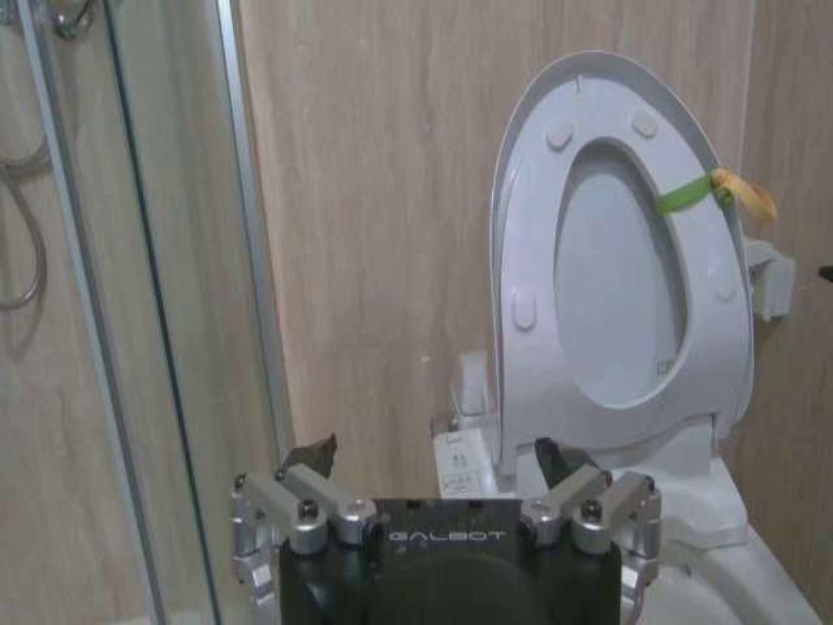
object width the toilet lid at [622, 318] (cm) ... 37.2
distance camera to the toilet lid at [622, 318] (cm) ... 68.8
